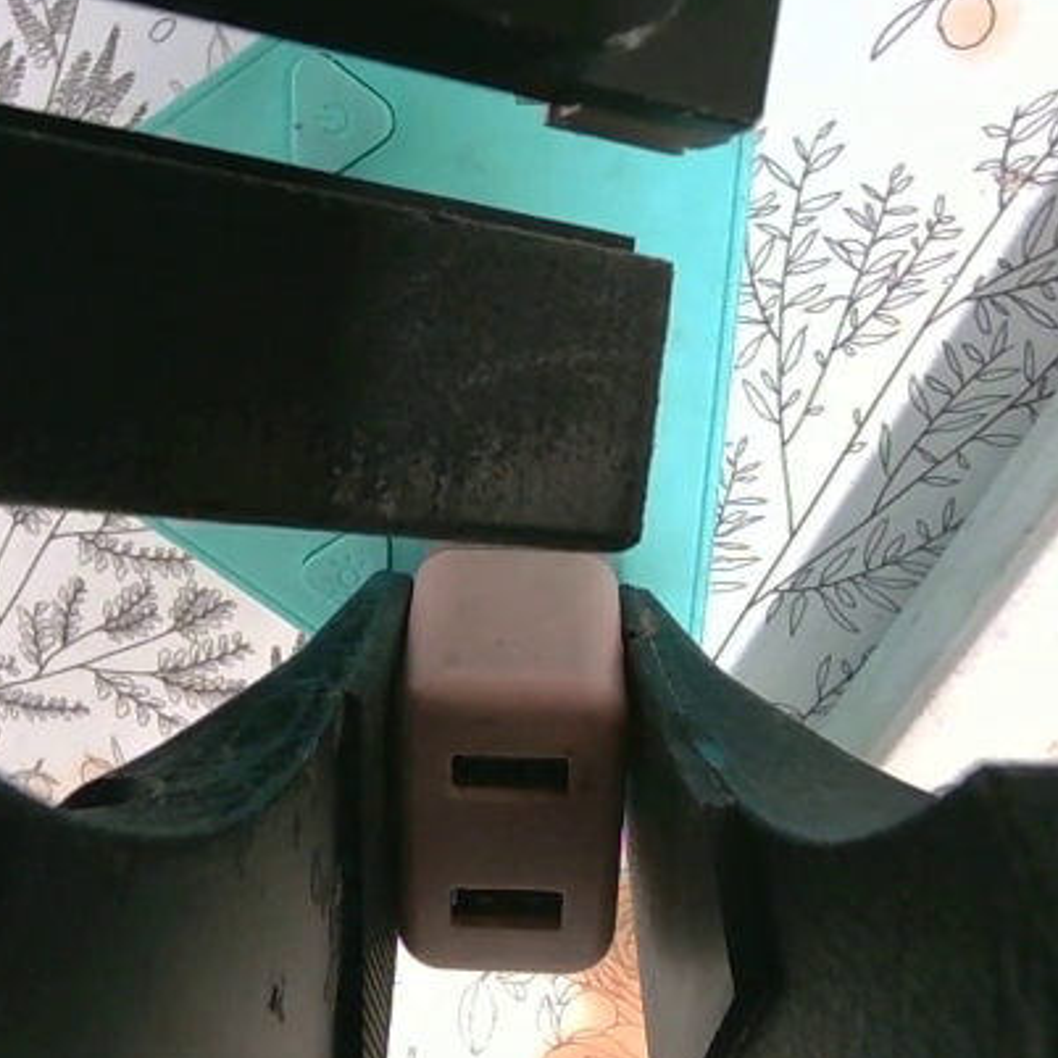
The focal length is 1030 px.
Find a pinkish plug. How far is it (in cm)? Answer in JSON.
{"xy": [509, 754], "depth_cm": 11.1}
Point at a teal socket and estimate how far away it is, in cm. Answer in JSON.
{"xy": [435, 143], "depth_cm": 13.4}
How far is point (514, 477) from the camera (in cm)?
7.1
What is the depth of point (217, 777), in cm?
7.6
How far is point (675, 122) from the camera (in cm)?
5.5
